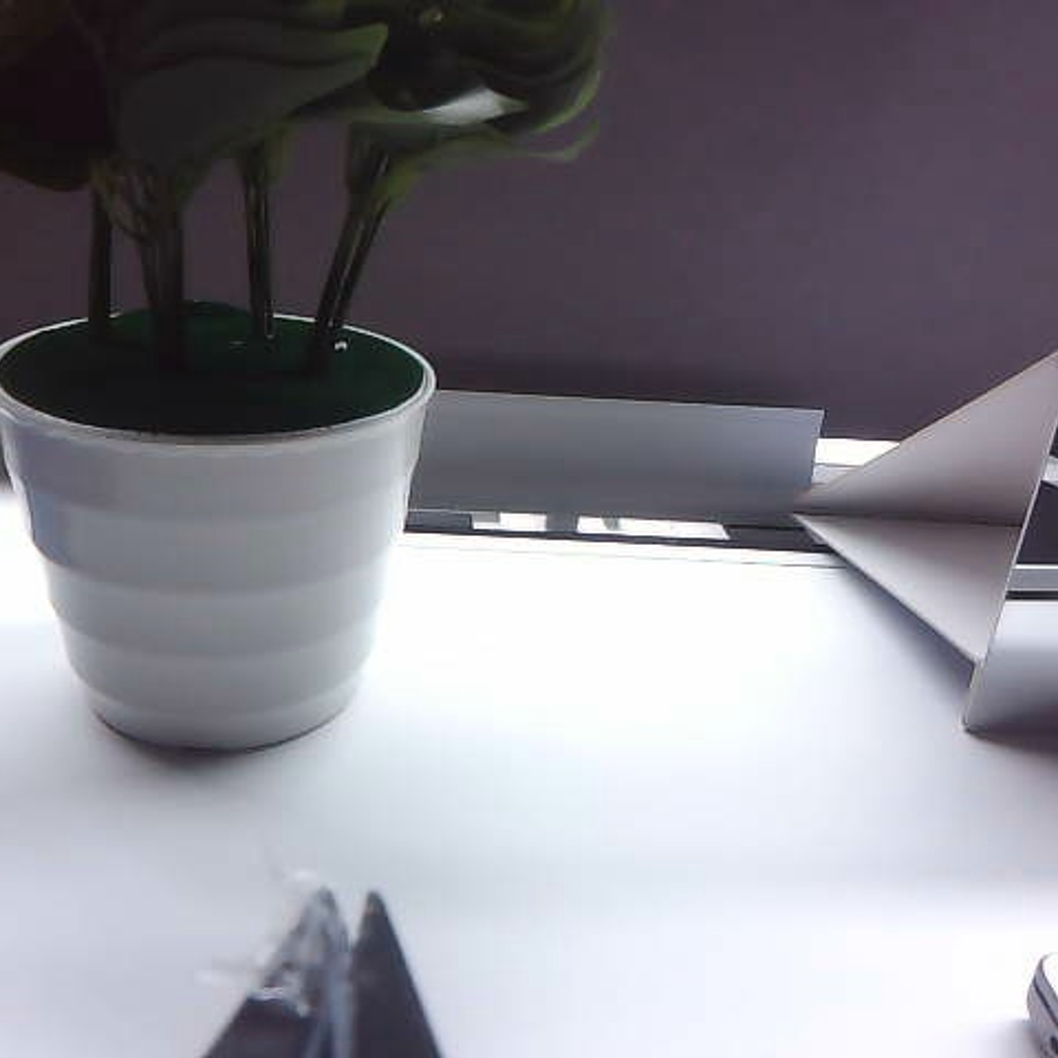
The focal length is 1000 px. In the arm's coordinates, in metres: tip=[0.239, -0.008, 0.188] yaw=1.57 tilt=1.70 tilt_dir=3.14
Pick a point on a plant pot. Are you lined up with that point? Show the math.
Plant pot: at (208, 552)
Spot straight below the gripper: below the picture
Offset right in the picture ≈ -0.065 m
Offset up in the picture ≈ 0.224 m
Picture right, in the arm's axes = (cos(yaw), sin(yaw)) = (cos(1.57), sin(1.57)) = (0.001, 1.000)
Picture up, in the arm's axes = (-sin(yaw), cos(yaw)) = (-1.000, 0.001)
Move = offset right × picture right + offset up × picture up = -0.065 × (0.001, 1.000) + 0.224 × (-1.000, 0.001) = (-0.224, -0.065) m
New position = tip + move = (0.239, -0.008) + (-0.224, -0.065) = (0.015, -0.073) m
Distance to move = √((-0.224)² + (-0.065)²) = 0.233 m
Lined up (within 0.02 m)? 0.233 ≥ 0.02, so no
